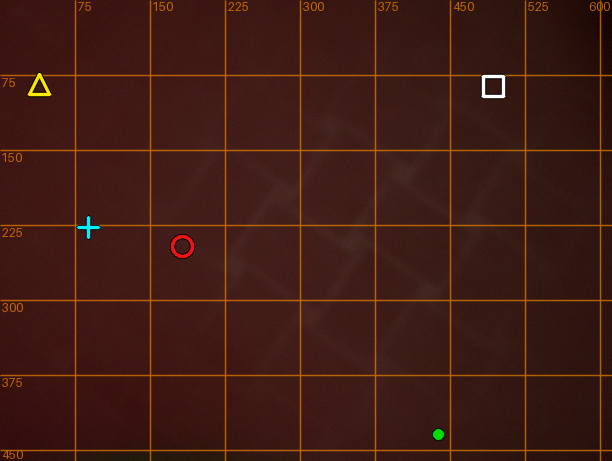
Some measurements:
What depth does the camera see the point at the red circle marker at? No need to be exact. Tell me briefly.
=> The point at the red circle marker sits about 3 in away.
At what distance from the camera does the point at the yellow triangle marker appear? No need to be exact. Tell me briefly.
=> That's 3 in.
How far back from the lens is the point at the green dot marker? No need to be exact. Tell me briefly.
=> Roughly 3 in.
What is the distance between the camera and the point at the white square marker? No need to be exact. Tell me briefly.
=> Maybe 3 in.
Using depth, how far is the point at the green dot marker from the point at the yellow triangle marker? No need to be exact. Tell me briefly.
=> Looks like 2 in.
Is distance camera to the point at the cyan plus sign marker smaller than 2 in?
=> no
